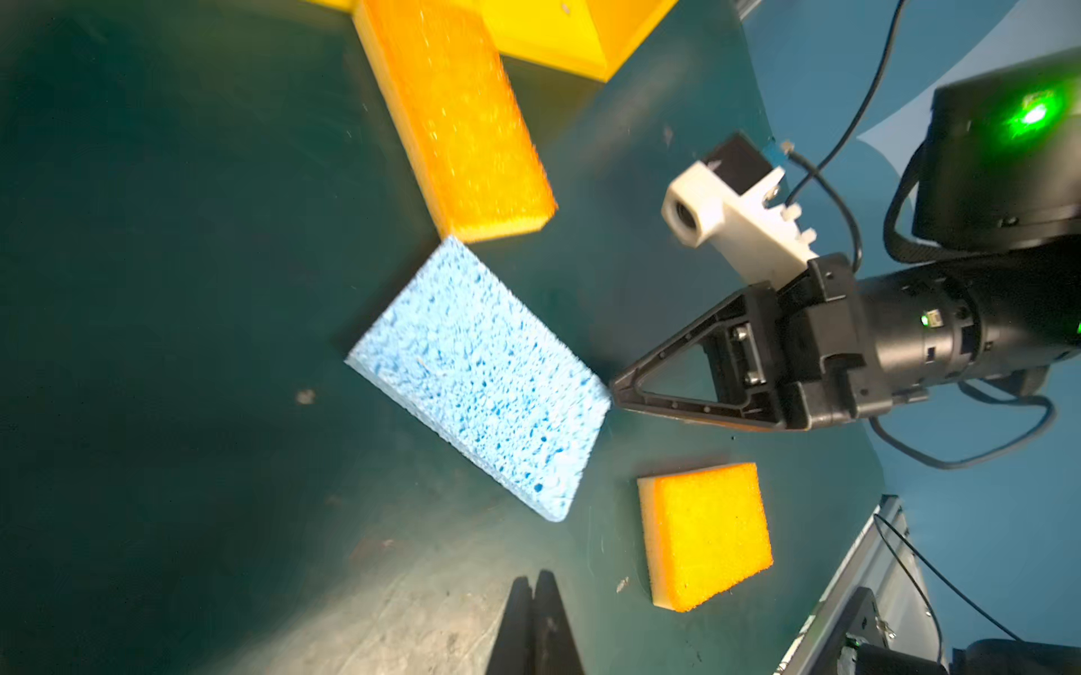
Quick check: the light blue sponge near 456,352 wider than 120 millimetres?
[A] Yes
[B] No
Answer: B
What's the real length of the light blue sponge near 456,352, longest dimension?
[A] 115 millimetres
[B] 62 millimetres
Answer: A
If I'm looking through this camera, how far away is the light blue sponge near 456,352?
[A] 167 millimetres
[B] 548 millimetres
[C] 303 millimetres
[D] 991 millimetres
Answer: A
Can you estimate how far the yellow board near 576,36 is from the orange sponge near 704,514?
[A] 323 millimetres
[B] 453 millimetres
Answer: A
